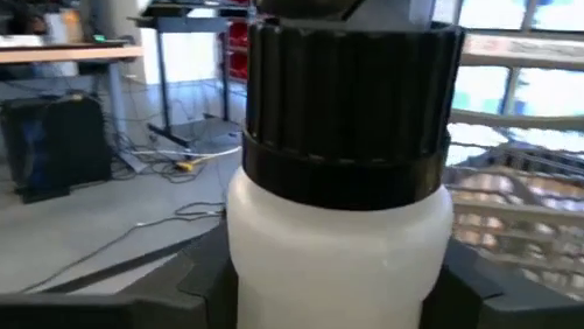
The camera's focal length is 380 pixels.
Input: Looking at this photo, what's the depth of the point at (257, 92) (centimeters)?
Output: 7.2 cm
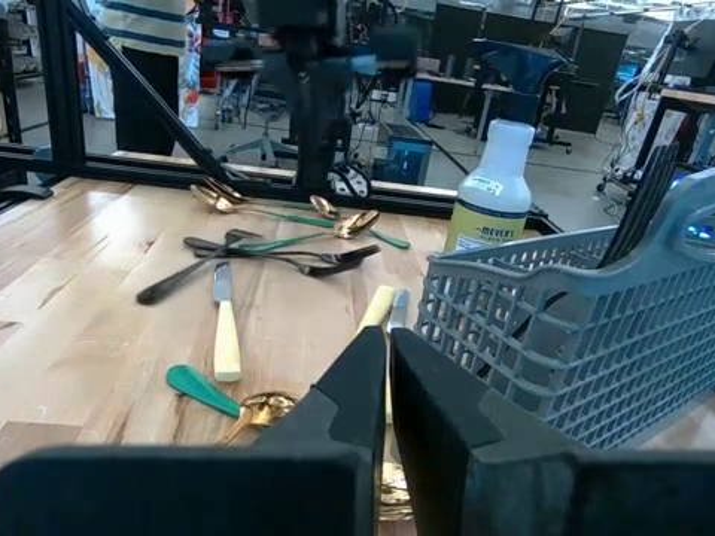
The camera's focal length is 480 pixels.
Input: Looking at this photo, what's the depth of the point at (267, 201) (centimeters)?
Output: 72.0 cm
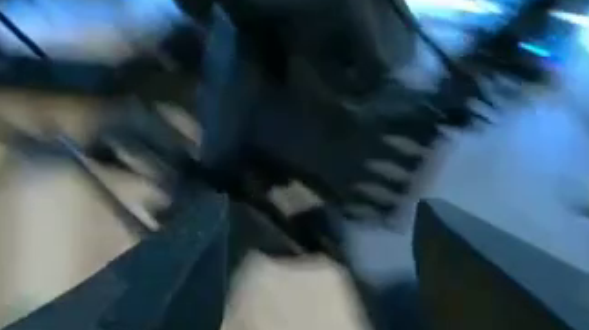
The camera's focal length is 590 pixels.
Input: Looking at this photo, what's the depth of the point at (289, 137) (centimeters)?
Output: 32.4 cm
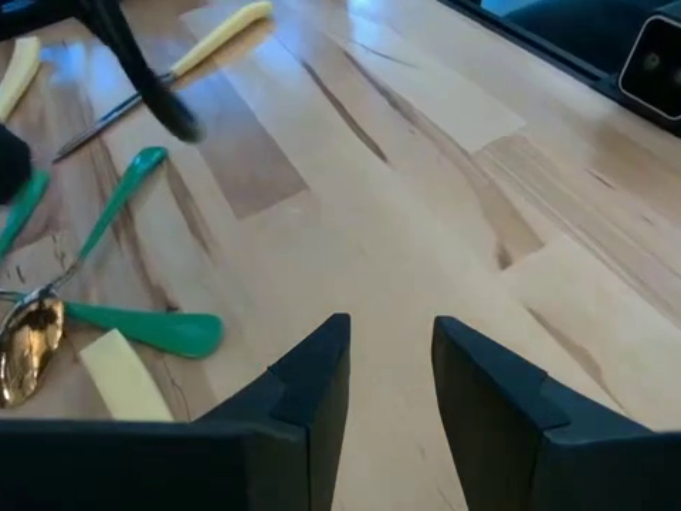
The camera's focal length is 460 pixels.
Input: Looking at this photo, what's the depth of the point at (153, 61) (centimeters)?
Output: 38.1 cm
